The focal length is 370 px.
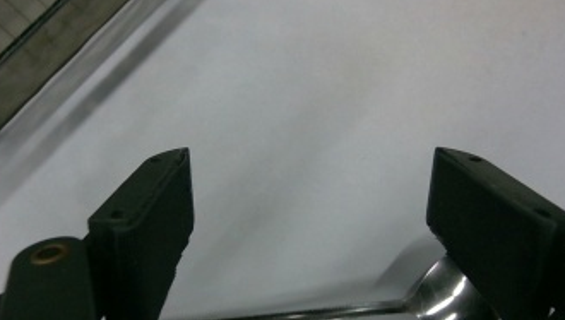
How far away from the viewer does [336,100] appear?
6.63 inches

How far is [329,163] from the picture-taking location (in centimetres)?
16.6

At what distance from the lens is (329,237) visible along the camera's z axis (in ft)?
0.54

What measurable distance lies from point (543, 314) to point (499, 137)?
0.12 metres

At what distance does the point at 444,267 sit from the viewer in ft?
0.52

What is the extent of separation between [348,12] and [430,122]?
0.209ft

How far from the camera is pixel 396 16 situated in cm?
17.2

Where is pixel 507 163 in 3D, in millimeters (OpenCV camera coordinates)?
(102, 1, 168)

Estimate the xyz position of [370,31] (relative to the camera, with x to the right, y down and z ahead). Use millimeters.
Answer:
(41, -60, 171)

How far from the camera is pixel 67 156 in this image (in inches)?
6.44

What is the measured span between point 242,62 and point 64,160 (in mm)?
91

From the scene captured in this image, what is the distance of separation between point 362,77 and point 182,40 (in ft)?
0.28

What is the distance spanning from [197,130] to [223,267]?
6.1 centimetres

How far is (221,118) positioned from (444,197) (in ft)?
0.34

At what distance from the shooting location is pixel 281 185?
6.48 inches

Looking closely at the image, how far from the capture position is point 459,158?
89mm

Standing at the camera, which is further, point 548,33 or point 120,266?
point 548,33

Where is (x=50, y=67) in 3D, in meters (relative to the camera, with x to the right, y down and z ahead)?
(-0.101, -0.040, 0.158)

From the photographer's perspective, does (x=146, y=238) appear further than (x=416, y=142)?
No

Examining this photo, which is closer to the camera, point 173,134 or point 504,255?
point 504,255

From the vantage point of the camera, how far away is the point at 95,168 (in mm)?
163
